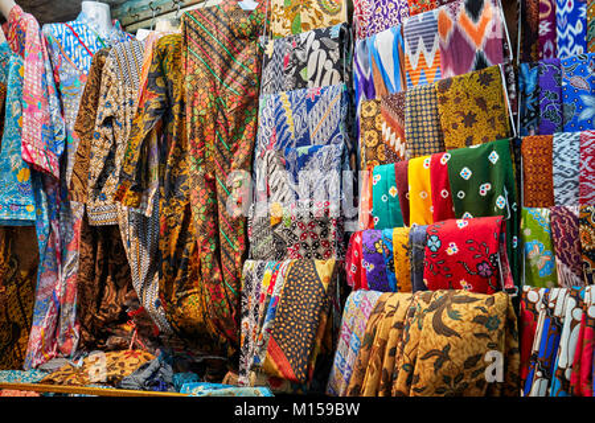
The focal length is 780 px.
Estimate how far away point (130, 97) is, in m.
3.365
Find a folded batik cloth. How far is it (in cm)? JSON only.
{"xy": [307, 60], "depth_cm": 293.1}
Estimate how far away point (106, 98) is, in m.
3.420
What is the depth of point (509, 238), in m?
2.420
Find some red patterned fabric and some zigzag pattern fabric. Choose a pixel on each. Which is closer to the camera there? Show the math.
Red patterned fabric: pixel (467, 255), depth ≈ 241.6 cm
Zigzag pattern fabric: pixel (422, 49), depth ≈ 268.1 cm
Depths: 241.6 < 268.1
Answer: red patterned fabric
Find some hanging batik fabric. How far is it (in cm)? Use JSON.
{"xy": [351, 339], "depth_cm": 257.9}
